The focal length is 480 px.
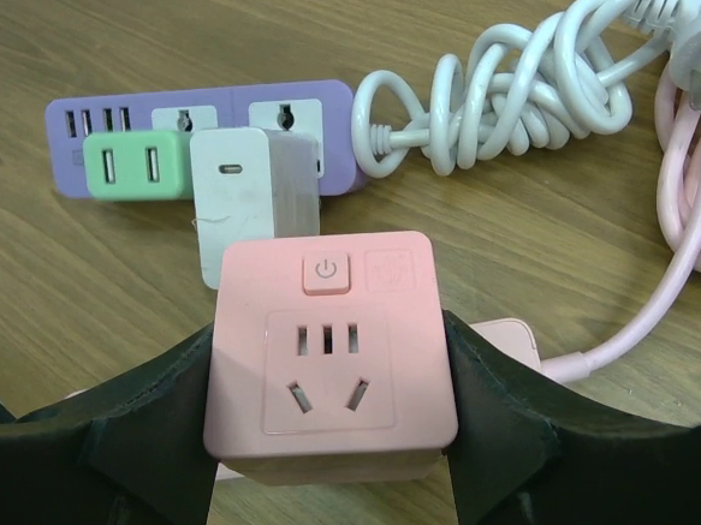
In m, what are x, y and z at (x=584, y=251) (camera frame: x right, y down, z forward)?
(0.097, -0.004, 0.196)

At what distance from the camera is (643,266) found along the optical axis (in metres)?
0.190

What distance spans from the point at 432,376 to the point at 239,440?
0.046m

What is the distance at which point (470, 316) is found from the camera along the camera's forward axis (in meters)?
0.199

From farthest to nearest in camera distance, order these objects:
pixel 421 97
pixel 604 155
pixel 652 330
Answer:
pixel 421 97
pixel 604 155
pixel 652 330

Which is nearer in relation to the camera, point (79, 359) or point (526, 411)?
point (526, 411)

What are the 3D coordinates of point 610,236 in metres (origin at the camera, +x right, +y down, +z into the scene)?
(0.108, -0.011, 0.196)

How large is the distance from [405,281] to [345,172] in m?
0.087

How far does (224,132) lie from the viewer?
0.504ft

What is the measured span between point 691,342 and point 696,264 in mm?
30

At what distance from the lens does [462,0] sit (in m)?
0.238

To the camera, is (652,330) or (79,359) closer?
(652,330)

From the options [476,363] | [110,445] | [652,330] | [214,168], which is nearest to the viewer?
[110,445]

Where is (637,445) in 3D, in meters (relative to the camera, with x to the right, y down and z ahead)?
(0.026, 0.017, 0.043)

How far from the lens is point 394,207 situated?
0.218 m

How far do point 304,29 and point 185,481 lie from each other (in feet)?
0.750

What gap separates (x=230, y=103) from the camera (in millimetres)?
200

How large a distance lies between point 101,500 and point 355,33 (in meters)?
0.237

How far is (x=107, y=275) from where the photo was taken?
23.9 centimetres

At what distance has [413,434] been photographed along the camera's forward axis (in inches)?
4.08

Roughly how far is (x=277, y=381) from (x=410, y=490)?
107 mm

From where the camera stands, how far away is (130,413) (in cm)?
7.9

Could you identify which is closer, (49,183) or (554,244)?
(554,244)
